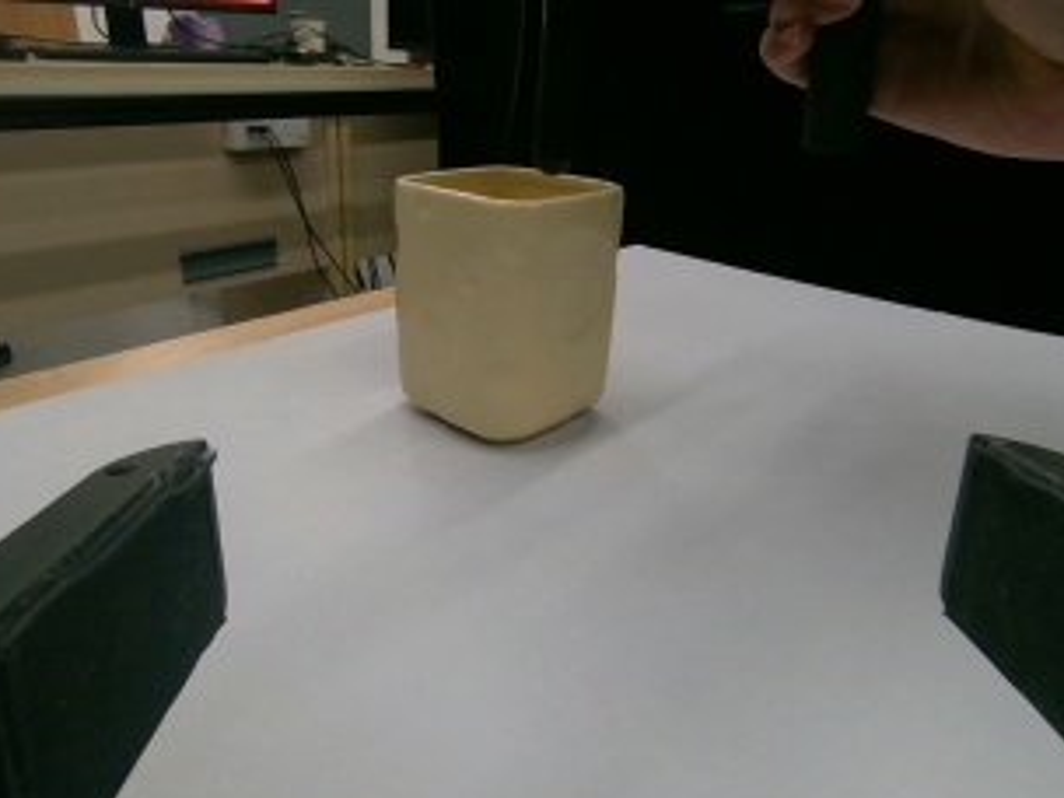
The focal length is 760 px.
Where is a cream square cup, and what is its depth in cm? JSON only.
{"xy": [509, 229], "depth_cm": 29.7}
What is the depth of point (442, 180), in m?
0.354
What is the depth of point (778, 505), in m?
0.308
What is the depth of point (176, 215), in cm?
143.0
